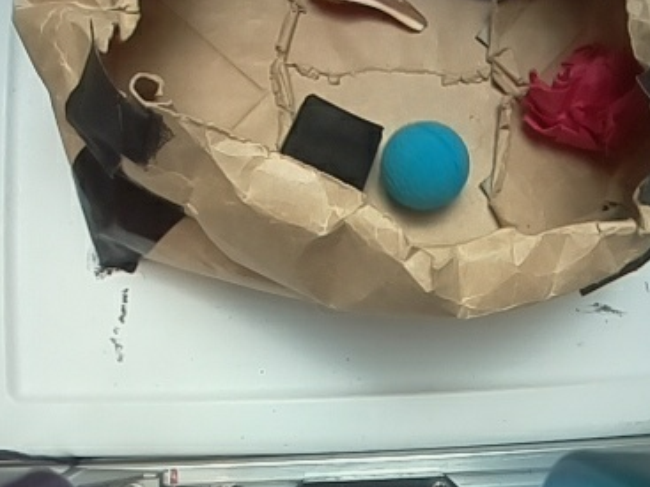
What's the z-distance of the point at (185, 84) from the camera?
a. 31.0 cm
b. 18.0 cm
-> a.
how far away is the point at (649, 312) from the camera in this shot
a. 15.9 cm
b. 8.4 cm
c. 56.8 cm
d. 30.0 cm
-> d.
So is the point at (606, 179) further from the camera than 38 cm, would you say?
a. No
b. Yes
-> a.
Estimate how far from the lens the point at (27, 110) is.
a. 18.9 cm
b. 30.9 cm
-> b.
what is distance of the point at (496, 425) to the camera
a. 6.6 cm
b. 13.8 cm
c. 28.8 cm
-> c.
